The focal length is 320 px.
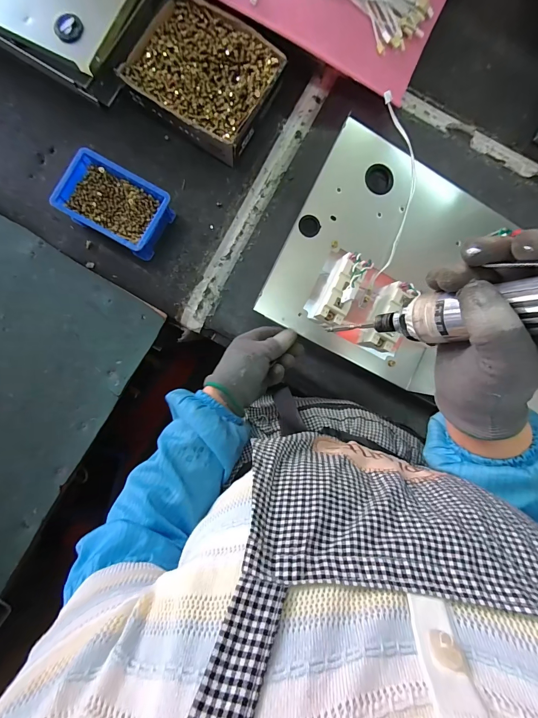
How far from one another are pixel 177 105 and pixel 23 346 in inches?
17.74

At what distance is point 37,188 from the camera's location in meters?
0.528

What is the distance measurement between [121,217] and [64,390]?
0.284 meters

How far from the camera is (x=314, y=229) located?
448mm

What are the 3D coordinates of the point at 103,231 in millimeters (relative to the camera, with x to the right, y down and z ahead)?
(-246, -189, 483)

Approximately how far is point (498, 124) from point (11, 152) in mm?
830

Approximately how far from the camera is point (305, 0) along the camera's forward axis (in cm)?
51.2

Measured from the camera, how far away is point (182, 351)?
105.5 centimetres

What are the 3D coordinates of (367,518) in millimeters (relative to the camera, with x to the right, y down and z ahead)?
(61, 98, 200)

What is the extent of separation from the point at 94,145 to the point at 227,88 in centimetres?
23.7

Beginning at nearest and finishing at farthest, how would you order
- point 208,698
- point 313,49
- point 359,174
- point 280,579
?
point 208,698
point 280,579
point 359,174
point 313,49

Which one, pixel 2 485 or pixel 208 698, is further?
pixel 2 485

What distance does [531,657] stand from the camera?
154 mm

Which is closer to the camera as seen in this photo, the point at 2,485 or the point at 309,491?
the point at 309,491

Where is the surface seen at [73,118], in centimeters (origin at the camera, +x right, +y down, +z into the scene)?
(-32.4, -39.8, 53.8)

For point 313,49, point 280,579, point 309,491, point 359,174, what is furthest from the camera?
point 313,49

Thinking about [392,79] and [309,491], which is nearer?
[309,491]

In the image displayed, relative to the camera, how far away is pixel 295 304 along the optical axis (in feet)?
1.464

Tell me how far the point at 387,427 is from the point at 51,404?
19.66 inches

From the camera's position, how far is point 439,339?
257mm

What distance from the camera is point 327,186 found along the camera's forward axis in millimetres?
453

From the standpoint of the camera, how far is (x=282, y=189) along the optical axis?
541mm

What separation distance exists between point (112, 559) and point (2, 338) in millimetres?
423
